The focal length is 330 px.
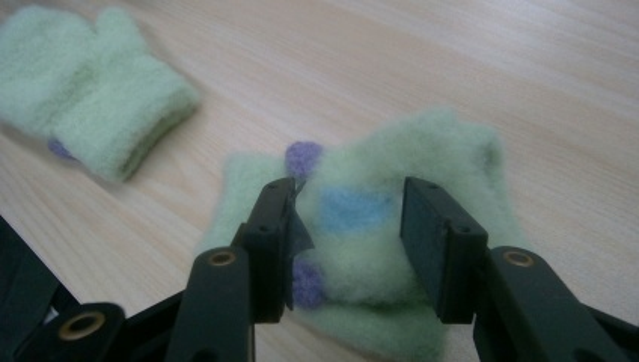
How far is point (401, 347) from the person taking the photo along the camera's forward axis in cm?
8.7

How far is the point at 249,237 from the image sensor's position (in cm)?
7.0

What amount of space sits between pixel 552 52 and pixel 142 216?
203 mm

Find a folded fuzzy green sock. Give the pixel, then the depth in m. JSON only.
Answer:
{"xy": [91, 83], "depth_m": 0.162}

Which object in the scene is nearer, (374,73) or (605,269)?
(605,269)

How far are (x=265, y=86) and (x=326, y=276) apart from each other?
0.108 metres

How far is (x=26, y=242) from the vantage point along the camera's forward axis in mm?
144

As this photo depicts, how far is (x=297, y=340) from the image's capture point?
11.4 centimetres

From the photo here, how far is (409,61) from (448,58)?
0.019 meters

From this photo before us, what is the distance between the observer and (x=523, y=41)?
15.8 cm

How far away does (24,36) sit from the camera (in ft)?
0.546

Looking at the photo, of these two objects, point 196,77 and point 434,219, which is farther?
point 196,77

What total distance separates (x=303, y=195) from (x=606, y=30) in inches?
6.64

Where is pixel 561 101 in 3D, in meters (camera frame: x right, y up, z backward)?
(0.106, 0.035, -0.142)

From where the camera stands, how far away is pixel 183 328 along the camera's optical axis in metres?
0.049

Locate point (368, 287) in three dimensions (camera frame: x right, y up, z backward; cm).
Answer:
(1.3, -2.9, -8.8)

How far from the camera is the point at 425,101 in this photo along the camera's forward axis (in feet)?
0.493

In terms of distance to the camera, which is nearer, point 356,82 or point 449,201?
point 449,201
